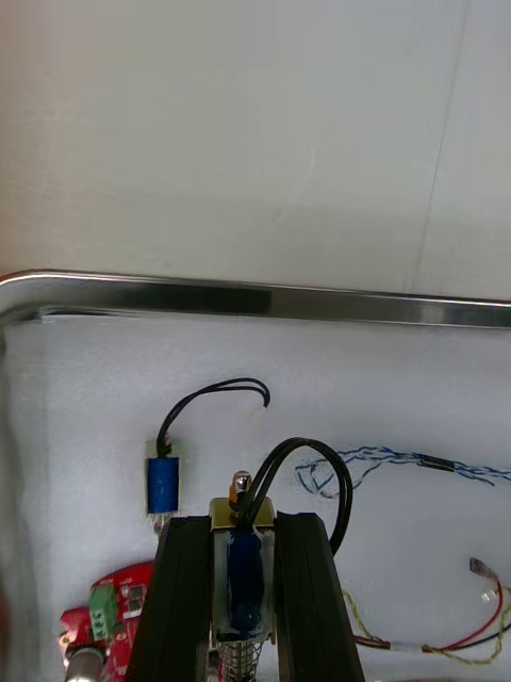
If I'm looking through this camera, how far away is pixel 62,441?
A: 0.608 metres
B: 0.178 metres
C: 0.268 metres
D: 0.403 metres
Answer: B
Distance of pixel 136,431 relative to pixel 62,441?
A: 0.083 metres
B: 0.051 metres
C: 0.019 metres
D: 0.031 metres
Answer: D
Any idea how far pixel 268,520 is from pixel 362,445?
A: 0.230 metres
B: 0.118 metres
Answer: B
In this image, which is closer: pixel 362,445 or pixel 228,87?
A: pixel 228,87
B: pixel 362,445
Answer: A
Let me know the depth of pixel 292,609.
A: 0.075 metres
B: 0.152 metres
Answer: A
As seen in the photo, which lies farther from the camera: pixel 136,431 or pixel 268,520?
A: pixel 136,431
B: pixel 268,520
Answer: A
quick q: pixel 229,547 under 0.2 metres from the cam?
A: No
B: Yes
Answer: B
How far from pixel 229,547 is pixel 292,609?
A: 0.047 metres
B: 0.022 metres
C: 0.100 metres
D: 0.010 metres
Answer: B
